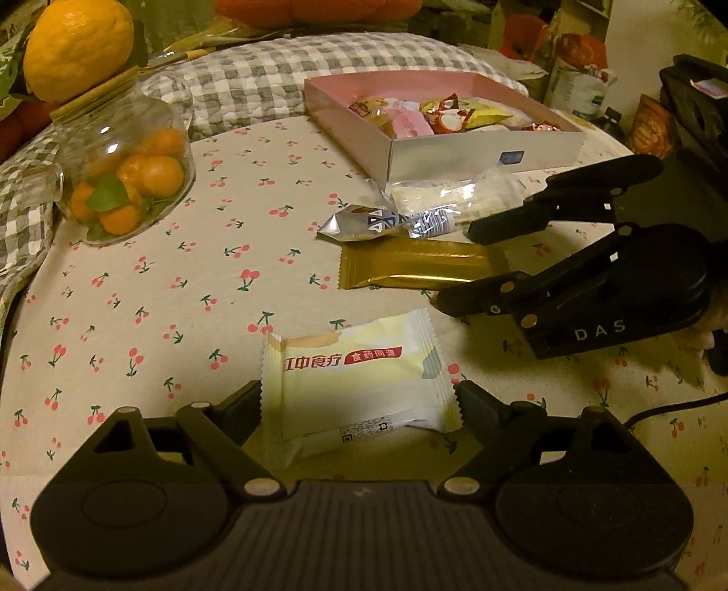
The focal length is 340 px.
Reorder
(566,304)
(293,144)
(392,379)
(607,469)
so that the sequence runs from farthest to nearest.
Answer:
(293,144) > (392,379) > (566,304) > (607,469)

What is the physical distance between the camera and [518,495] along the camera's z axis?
52mm

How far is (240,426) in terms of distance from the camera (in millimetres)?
105

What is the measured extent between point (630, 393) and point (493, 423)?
12.4cm

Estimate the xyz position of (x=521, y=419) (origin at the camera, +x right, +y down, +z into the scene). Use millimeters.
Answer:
(46, 32, 86)

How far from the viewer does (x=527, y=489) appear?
5.3 cm

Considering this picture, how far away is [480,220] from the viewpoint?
201 millimetres

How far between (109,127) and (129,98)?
31 millimetres

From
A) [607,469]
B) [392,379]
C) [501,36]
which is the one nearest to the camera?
[607,469]

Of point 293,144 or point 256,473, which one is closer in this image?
point 256,473

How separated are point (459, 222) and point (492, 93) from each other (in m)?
0.300

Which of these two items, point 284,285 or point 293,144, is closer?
point 284,285

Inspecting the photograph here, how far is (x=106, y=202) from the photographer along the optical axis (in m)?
0.192

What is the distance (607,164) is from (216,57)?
0.448 meters

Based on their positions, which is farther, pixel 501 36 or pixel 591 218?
pixel 501 36

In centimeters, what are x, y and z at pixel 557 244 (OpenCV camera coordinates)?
(14.6, -4.7, 21.7)

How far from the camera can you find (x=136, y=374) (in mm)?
156

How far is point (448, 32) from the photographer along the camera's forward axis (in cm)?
150.4

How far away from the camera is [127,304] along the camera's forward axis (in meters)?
0.184

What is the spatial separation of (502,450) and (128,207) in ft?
0.907

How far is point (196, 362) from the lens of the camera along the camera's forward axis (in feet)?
0.533

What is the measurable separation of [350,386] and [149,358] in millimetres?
115

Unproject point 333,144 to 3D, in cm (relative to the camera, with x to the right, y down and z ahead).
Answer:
(-2.6, -15.6, 29.5)
